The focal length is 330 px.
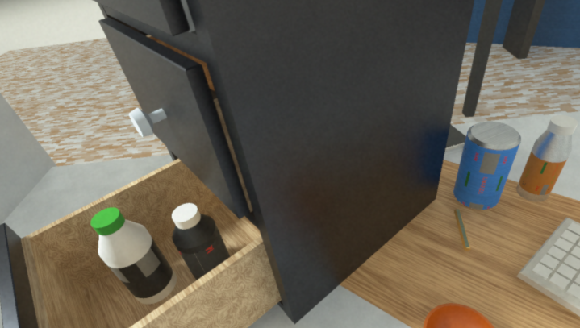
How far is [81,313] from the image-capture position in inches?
15.84

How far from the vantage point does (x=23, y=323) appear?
285 mm

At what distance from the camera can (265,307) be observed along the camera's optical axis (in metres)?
0.40

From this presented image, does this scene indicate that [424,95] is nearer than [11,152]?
Yes

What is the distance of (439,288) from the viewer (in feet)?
1.34

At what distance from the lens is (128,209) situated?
459mm

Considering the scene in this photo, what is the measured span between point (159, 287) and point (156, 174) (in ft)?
0.48

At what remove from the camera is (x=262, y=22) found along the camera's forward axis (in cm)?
20.7

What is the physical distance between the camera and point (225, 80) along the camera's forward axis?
0.21 meters

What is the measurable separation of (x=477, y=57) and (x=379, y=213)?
6.289ft

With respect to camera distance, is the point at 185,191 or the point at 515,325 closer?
the point at 515,325

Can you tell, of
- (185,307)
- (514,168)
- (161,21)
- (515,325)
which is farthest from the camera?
(514,168)

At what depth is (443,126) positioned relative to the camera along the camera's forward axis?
1.405ft

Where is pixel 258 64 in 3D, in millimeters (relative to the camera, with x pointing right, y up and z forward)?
(-20, 64, 218)

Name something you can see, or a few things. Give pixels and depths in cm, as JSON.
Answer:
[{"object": "can", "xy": [486, 164], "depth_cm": 44.0}, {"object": "bottle", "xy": [198, 240], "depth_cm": 39.9}]

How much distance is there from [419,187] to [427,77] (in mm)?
171

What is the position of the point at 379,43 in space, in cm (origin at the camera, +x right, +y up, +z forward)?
(7.6, 10.2, 28.2)

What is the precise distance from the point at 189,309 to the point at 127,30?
0.26 metres
